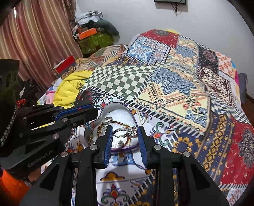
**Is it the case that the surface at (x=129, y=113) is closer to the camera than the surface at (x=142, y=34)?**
yep

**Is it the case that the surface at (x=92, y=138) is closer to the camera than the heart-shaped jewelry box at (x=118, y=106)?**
yep

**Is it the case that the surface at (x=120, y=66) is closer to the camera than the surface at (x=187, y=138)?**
nope

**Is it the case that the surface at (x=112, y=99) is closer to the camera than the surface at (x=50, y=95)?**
yep

